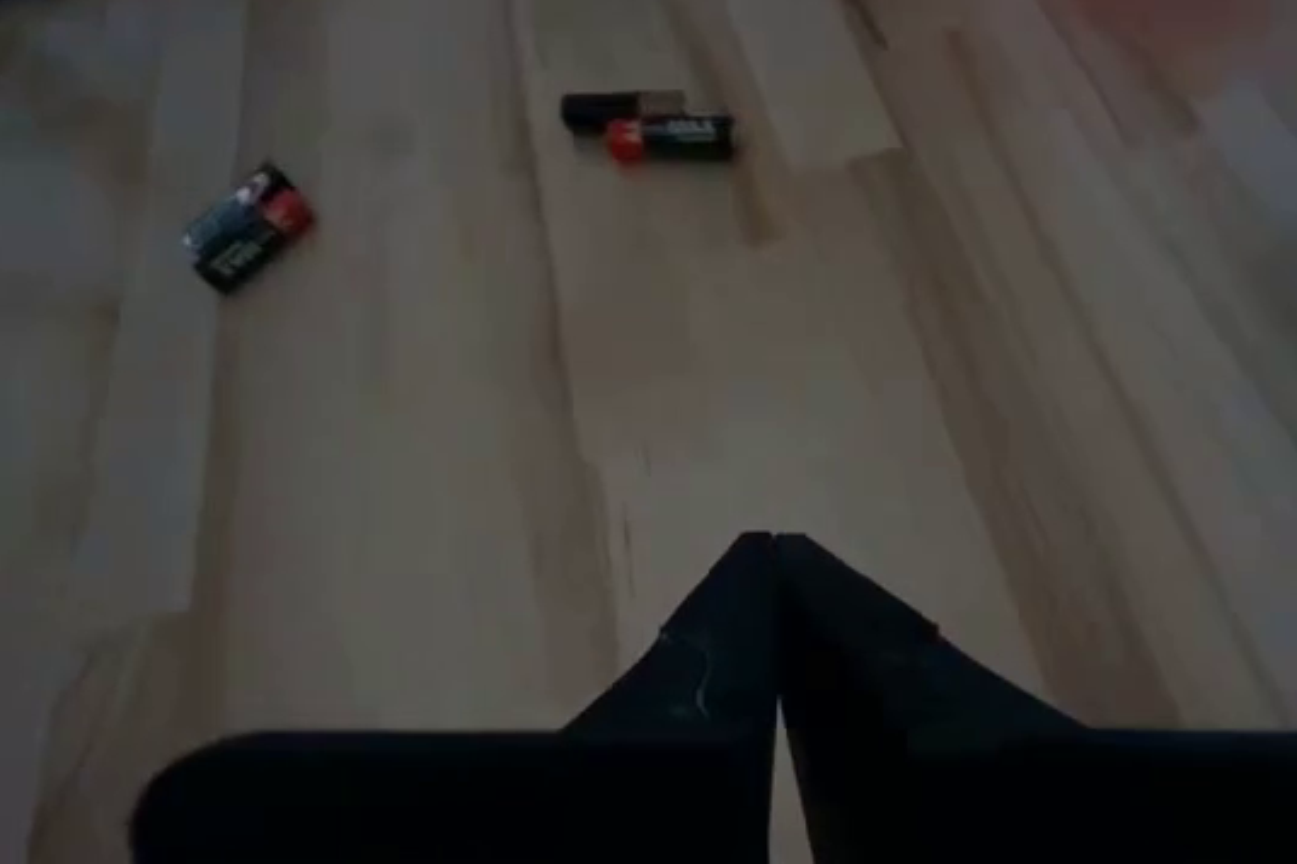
Q1. Is the battery at 257,221 more than 0.02 metres wide, edge to edge? (yes/no)
A1. yes

Q2. Tell me how long the battery at 257,221 is, end to end.
A2. roughly 0.050 metres

